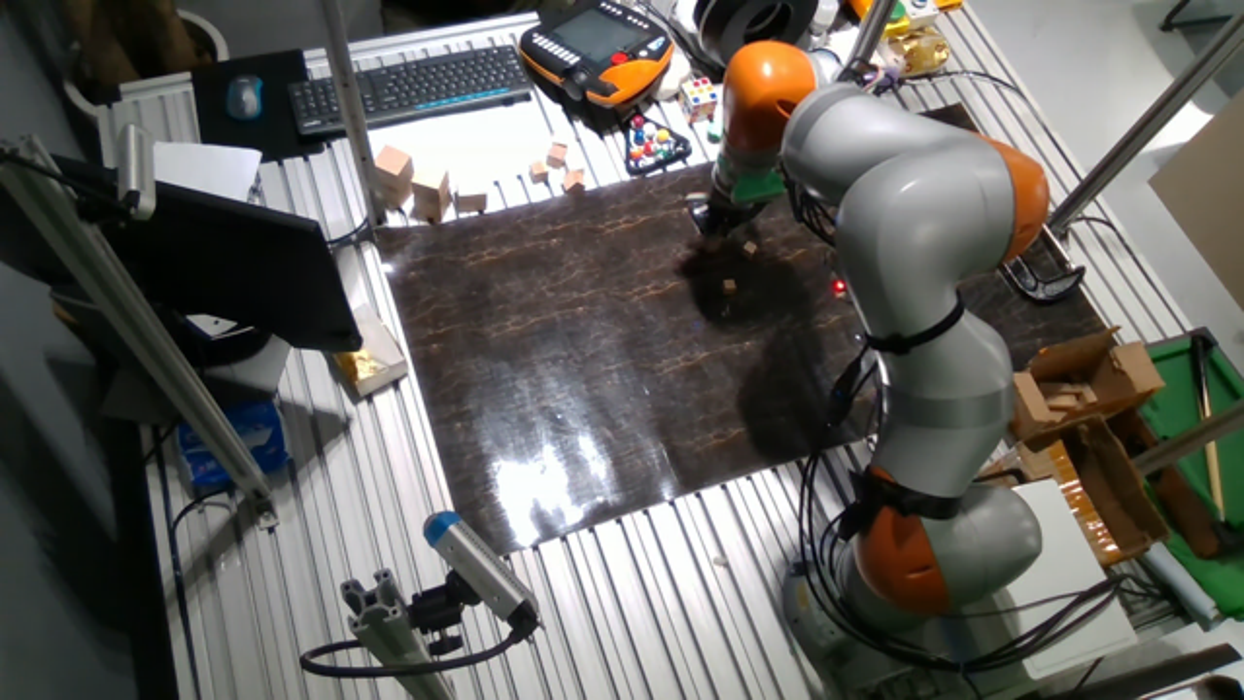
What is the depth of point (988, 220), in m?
0.85
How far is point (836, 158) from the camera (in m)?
0.99
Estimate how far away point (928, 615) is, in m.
0.97
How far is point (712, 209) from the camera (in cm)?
144.4
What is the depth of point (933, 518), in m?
0.94
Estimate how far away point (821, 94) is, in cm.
104.0
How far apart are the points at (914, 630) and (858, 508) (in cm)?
14.8
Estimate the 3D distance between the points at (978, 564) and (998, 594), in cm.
5.0
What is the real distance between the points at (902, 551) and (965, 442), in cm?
13.6
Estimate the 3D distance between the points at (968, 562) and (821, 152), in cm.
47.9
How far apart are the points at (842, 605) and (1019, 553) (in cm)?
26.4
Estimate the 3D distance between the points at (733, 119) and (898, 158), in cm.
31.0
